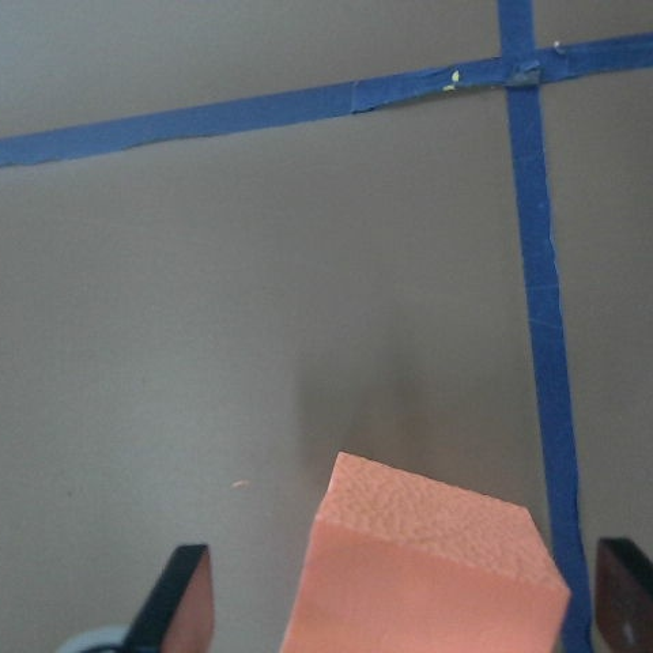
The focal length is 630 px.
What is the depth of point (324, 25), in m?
0.189
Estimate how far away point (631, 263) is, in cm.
18.4
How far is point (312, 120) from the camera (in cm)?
19.1
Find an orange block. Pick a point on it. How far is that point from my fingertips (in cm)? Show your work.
Where the fingertips would meet: pixel (399, 556), depth ≈ 16.0 cm
Orange block: pixel (423, 565), depth ≈ 13.5 cm
Ahead = object depth - fingertip depth = 13.5 - 16.0 = -2.5 cm
Right of the fingertips ≈ 0.3 cm
Down from the fingertips ≈ -0.7 cm
Straight-line distance = √(ahead² + right² + down²) = √((-2.5)² + 0.3² + (-0.7)²) = 2.6 cm
